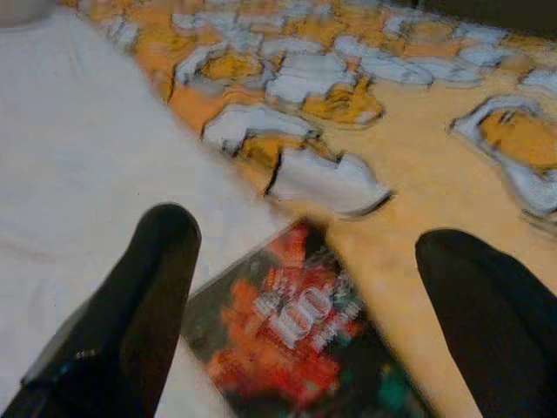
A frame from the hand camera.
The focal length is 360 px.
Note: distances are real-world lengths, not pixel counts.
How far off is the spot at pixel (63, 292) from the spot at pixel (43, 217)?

10.0 cm

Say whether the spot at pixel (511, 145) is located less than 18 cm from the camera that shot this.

No

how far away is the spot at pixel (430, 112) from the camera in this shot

47.8 cm

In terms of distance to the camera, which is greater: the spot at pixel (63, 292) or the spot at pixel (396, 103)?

The spot at pixel (396, 103)

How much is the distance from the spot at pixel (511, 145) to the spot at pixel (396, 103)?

15.5 cm

